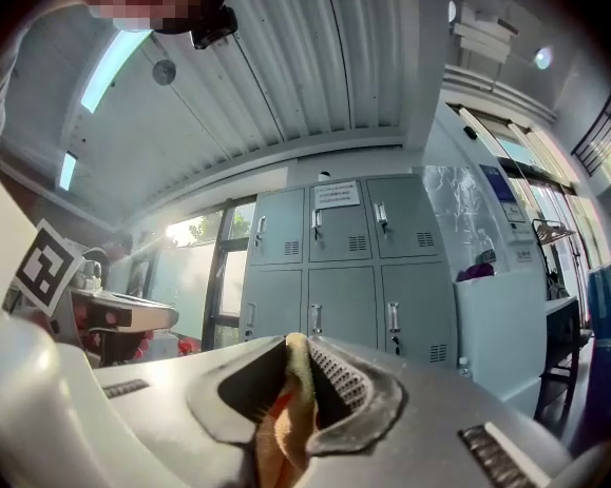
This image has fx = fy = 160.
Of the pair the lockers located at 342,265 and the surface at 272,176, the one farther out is the surface at 272,176.
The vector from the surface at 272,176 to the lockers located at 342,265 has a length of 146.4cm.
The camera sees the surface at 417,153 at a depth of 132.6cm.
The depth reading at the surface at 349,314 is 54.6cm.
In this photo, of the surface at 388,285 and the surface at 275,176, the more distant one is the surface at 275,176.
